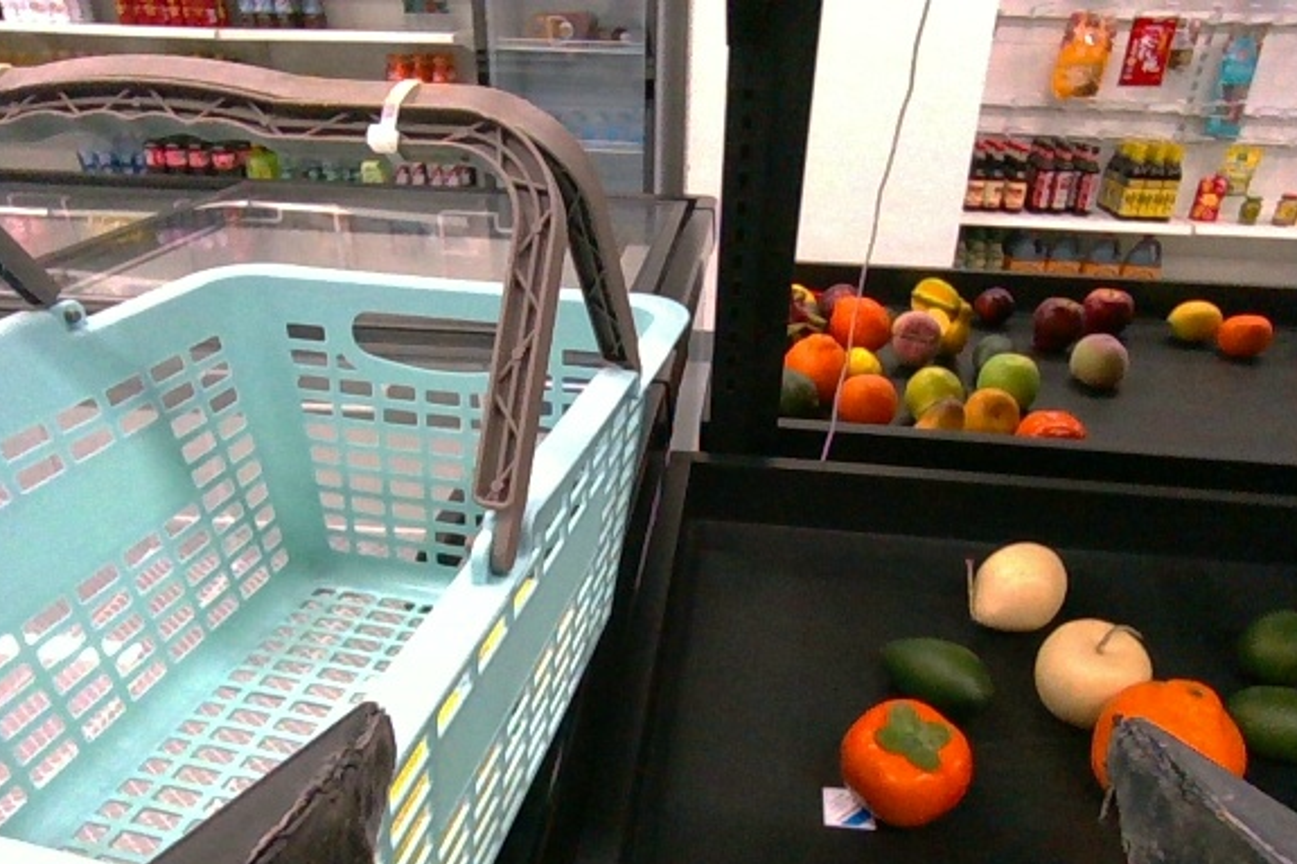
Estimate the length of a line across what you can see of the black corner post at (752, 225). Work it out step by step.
Physical span ~ 7.3 cm
Endpoints: (721, 223), (798, 228)
Apparent span = sqrt((798 - 721)**2 + (228 - 223)**2) = 77 px
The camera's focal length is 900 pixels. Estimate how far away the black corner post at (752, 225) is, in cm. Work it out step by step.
Depth = focal length * physical span / apparent span = 900 * 7.3 / 77 = 85.3 cm
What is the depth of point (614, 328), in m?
0.332
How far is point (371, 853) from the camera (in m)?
0.097
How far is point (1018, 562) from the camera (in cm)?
78.6
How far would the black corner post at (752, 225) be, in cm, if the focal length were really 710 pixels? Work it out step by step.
Depth = focal length * physical span / apparent span = 710 * 7.3 / 77 = 67.3 cm
